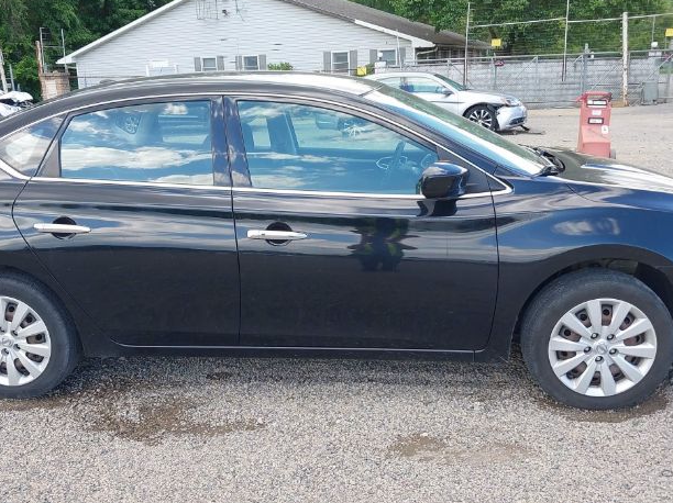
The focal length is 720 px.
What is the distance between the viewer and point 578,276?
141 inches

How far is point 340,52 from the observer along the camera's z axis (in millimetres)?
31316

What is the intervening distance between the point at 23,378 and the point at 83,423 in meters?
0.48

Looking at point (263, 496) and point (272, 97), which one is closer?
point (263, 496)

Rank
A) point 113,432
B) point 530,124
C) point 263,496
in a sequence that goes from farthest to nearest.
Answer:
point 530,124 > point 113,432 > point 263,496

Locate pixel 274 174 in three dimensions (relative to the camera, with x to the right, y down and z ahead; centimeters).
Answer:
(-32, -40, 369)

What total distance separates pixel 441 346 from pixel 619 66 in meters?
26.5

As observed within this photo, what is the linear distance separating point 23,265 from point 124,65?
31936 millimetres

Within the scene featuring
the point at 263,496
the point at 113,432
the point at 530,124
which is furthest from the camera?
the point at 530,124

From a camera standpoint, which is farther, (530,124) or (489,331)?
(530,124)

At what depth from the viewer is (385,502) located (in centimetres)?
298

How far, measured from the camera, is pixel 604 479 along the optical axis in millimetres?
3099

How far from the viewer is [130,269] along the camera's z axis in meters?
3.71

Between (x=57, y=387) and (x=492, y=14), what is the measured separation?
1424 inches

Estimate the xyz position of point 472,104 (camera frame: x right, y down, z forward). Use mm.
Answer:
(3360, -3636, 17978)

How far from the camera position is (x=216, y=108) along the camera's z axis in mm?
3750

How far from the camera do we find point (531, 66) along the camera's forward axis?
89.0 feet

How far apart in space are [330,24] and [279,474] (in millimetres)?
29865

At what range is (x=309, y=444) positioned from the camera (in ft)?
11.3

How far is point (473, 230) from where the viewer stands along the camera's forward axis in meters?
3.55

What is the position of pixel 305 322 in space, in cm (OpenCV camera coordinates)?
(-16, 36, 369)

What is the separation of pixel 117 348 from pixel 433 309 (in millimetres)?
1706
